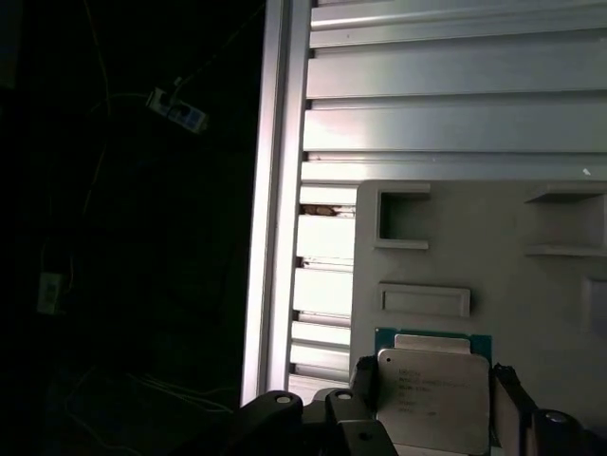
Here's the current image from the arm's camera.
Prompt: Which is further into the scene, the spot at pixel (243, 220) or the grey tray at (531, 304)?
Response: the spot at pixel (243, 220)

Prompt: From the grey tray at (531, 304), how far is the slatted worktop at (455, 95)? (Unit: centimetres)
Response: 14.4 centimetres

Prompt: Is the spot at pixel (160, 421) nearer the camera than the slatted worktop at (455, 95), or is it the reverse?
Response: the slatted worktop at (455, 95)

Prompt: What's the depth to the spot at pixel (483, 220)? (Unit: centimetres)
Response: 23.9 centimetres

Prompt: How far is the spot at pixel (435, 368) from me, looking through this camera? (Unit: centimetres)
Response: 14.4 centimetres

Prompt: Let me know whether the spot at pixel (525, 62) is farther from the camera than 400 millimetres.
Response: no

